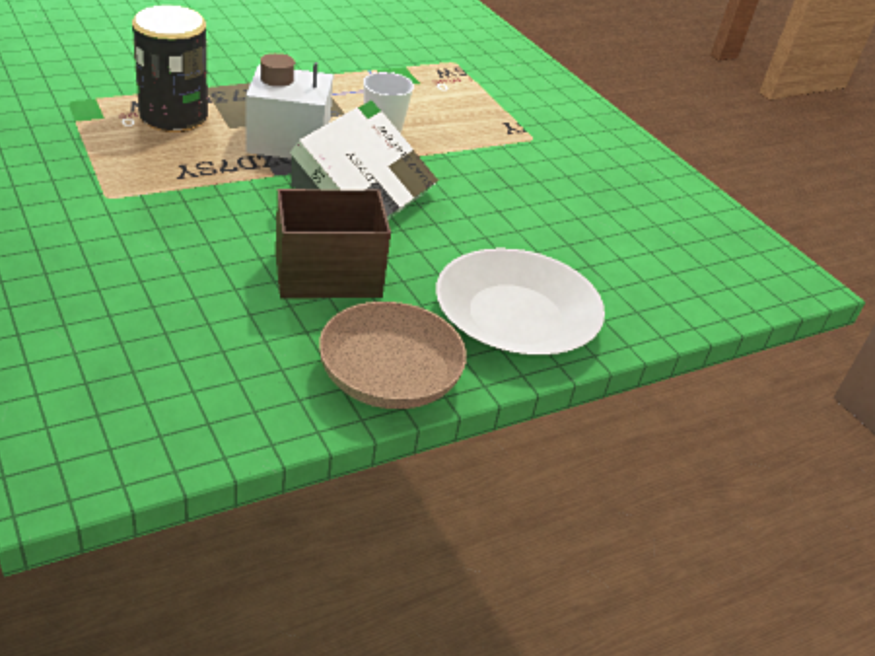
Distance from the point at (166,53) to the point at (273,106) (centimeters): 11.8
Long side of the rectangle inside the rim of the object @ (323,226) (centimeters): 8.6
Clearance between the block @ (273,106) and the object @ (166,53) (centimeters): 5.2
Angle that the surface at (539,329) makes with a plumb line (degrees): 89
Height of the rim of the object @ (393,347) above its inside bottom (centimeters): 2.0
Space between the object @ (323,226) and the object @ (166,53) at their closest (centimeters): 23.2
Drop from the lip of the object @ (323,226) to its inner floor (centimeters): 6.6
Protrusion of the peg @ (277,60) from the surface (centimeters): 2.0
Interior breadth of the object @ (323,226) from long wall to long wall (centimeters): 6.2
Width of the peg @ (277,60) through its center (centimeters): 3.5
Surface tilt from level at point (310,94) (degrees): 3
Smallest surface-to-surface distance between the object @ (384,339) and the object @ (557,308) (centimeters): 1.0
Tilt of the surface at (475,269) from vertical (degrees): 58
